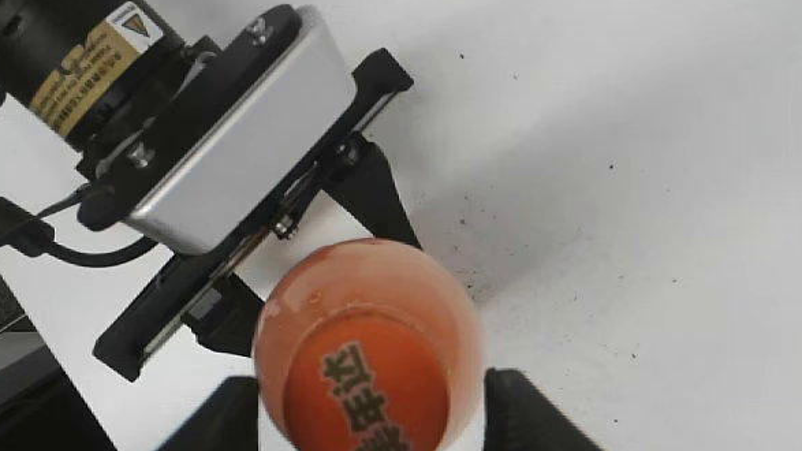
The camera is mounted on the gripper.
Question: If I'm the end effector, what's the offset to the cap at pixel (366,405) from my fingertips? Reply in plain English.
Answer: Roughly 0.1 centimetres to the left, 0.7 centimetres up and 0.4 centimetres back.

